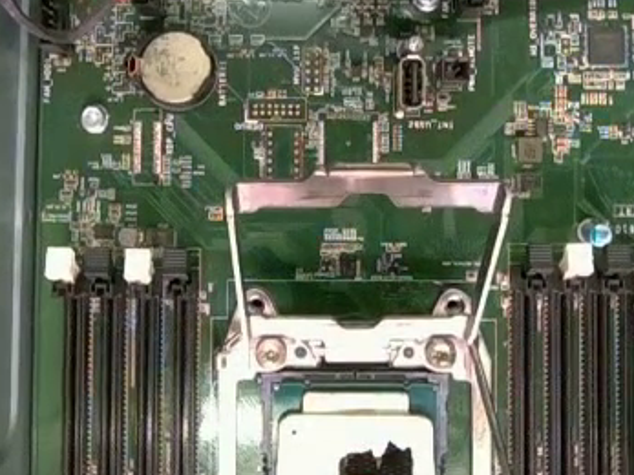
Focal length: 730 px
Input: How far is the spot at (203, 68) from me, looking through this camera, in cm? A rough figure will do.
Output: 20 cm.
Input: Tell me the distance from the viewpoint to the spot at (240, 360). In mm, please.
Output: 204 mm.
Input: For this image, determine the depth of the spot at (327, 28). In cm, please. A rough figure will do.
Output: 20 cm.
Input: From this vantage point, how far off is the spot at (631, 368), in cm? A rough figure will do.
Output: 20 cm.
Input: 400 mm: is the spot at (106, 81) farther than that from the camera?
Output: Nope.
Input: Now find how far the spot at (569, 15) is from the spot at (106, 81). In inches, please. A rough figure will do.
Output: 5 in.
